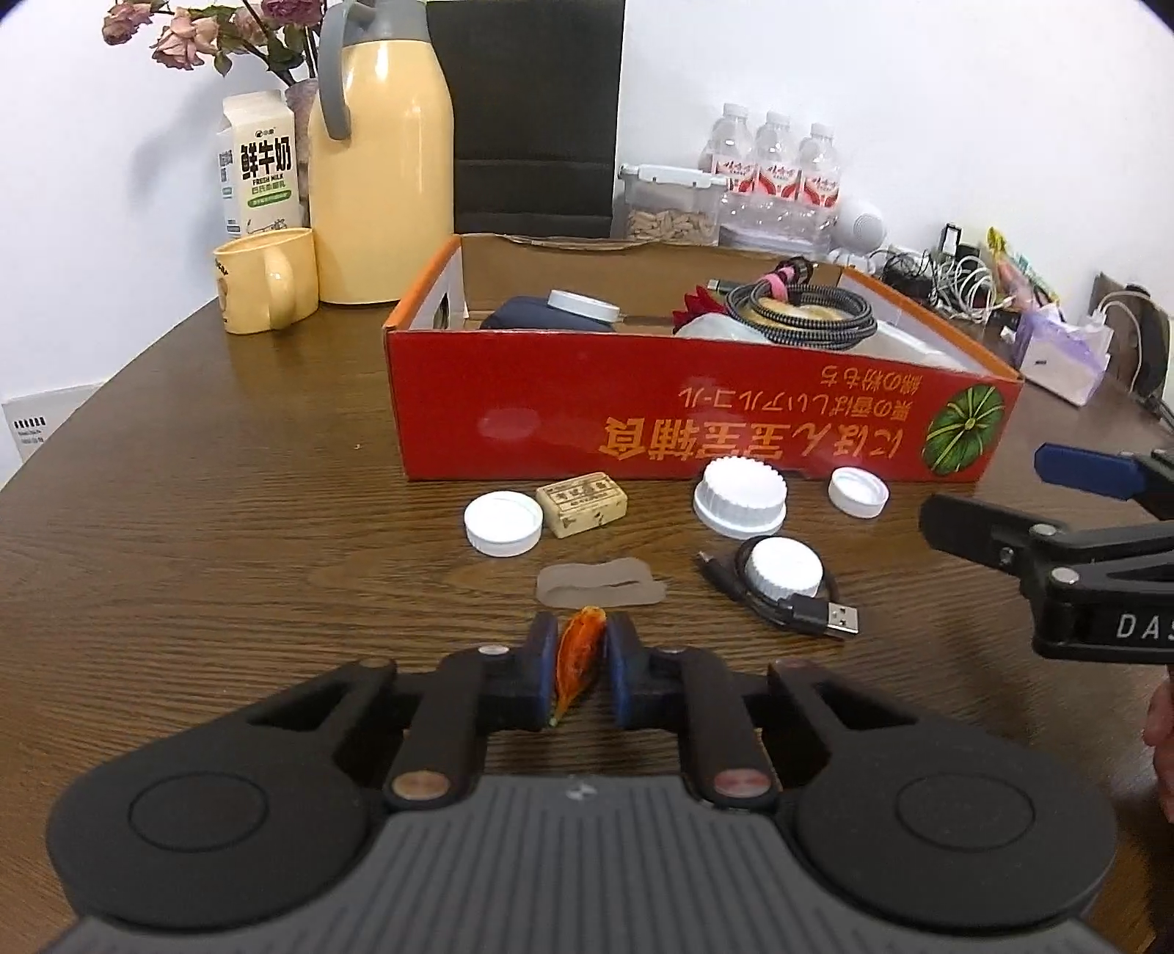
Input: To stop the small cap at pixel <862, 494> from being pushed sideways into the small tan block at pixel <577, 505>, which side of the small cap at pixel <862, 494> should a stopper go on, left or right, as the camera sees it?
Output: Left
Input: Turning the image 90 degrees counterclockwise, in which half would the small cap at pixel <862, 494> land, bottom or top?
Output: Top
